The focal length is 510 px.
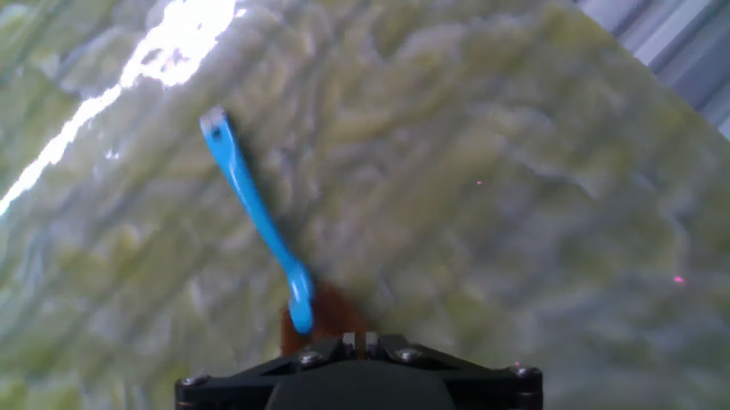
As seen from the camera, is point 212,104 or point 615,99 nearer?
point 615,99

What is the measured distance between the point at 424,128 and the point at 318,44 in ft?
0.352

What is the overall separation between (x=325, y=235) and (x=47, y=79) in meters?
0.278

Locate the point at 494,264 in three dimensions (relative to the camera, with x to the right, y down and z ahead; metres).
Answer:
(0.096, 0.049, 0.391)

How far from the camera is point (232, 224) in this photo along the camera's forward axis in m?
0.422

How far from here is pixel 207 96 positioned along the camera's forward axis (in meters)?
0.423

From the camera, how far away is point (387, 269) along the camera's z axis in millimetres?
403

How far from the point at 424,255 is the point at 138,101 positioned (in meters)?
0.269

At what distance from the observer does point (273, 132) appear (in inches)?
16.36

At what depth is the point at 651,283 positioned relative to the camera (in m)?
0.374

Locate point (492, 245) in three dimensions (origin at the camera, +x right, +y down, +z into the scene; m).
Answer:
(0.094, 0.034, 0.391)

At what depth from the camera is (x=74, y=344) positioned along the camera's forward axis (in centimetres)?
44.5

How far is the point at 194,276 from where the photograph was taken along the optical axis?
0.427 m

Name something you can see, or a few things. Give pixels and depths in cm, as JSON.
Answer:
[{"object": "brush", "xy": [257, 211], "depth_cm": 40.0}]

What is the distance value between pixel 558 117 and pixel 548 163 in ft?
0.113

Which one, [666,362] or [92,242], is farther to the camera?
[92,242]

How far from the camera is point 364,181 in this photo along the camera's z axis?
0.405 m
